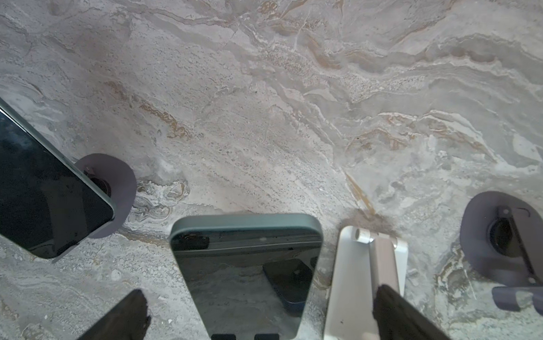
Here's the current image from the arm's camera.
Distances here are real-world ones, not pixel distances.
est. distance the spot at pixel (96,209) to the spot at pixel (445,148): 34.5 cm
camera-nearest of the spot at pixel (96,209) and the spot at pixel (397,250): The spot at pixel (96,209)
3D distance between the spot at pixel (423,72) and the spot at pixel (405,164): 10.6 cm
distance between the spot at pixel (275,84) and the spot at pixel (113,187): 20.9 cm
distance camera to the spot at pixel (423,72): 27.5 cm
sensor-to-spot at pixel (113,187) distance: 24.2 cm
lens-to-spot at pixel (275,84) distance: 26.9 cm
